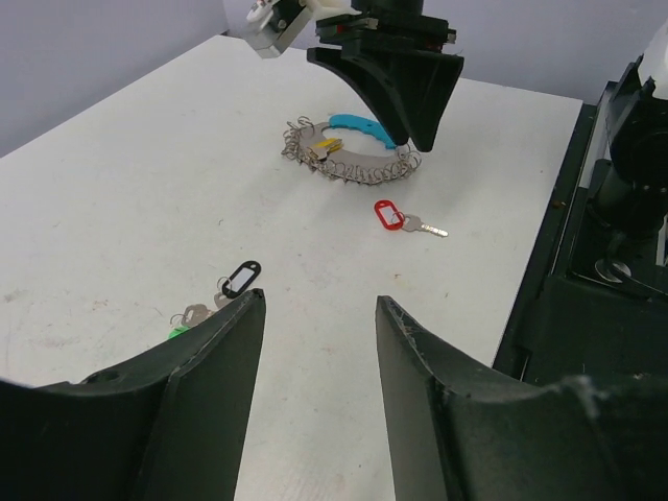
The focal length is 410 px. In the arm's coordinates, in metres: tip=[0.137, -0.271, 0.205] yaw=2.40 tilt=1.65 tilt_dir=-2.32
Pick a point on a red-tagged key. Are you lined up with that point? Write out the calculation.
Red-tagged key: at (392, 219)
Going straight down, the gripper lands at: (340, 467)
Offset right in the picture ≈ 0.059 m
Offset up in the picture ≈ 0.248 m
Picture right, in the arm's axes = (cos(yaw), sin(yaw)) = (cos(2.40), sin(2.40)) = (-0.737, 0.675)
Picture up, in the arm's axes = (-sin(yaw), cos(yaw)) = (-0.675, -0.737)
Move = offset right × picture right + offset up × picture up = 0.059 × (-0.737, 0.675) + 0.248 × (-0.675, -0.737) = (-0.211, -0.143) m
New position = tip + move = (0.137, -0.271) + (-0.211, -0.143) = (-0.074, -0.414) m
Distance to move = √((-0.211)² + (-0.143)²) = 0.255 m
Lined up (within 0.02 m)? 0.255 ≥ 0.02, so no
